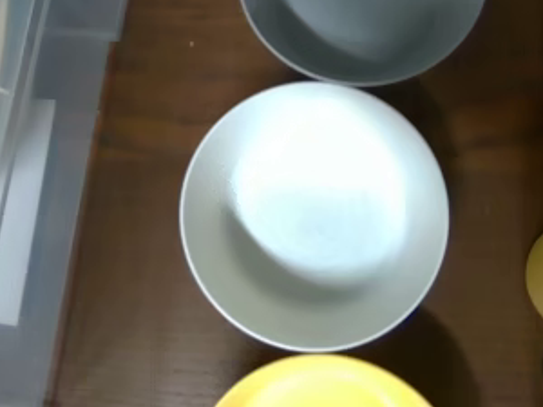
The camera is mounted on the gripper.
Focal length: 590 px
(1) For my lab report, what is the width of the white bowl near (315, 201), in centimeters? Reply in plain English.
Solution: The width of the white bowl near (315, 201) is 11.9 centimetres.
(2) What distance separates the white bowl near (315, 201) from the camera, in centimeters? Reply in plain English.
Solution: Seen from the camera, the white bowl near (315, 201) lies at a depth of 30.4 centimetres.
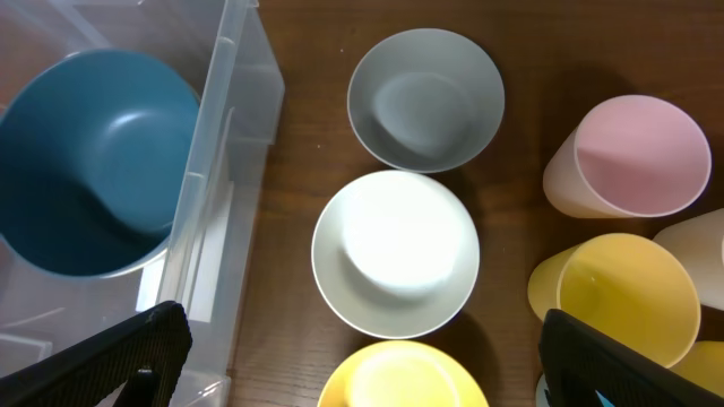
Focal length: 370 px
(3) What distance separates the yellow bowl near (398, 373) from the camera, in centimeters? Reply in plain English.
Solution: Seen from the camera, the yellow bowl near (398, 373) lies at a depth of 28.7 centimetres.
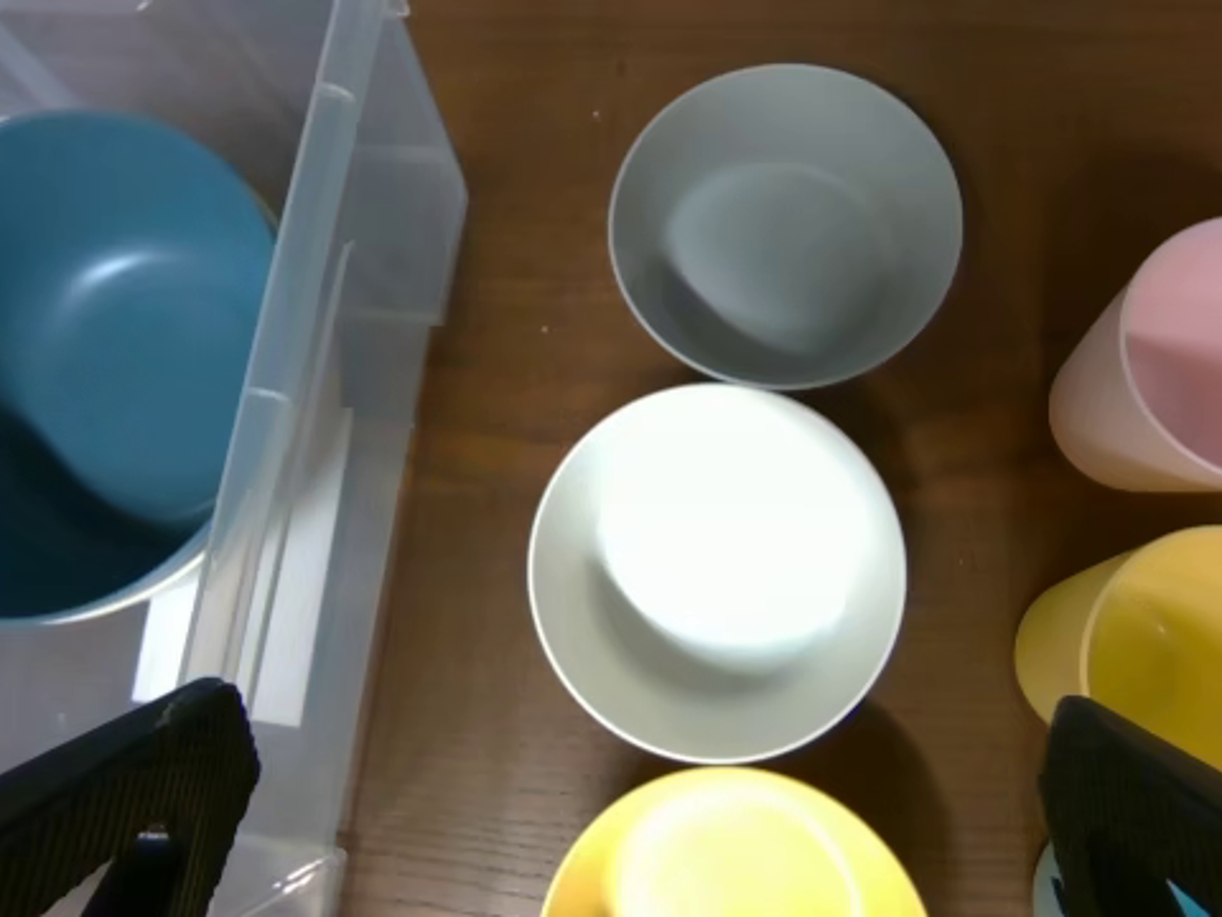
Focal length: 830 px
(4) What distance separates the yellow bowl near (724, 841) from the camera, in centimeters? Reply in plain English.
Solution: Seen from the camera, the yellow bowl near (724, 841) lies at a depth of 28.6 centimetres.
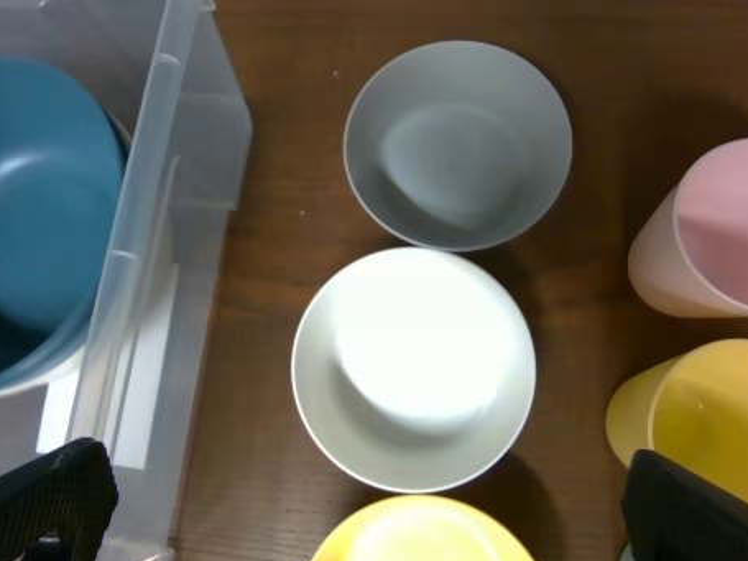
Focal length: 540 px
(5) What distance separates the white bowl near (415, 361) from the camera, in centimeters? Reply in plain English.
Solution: Seen from the camera, the white bowl near (415, 361) lies at a depth of 30.4 centimetres.
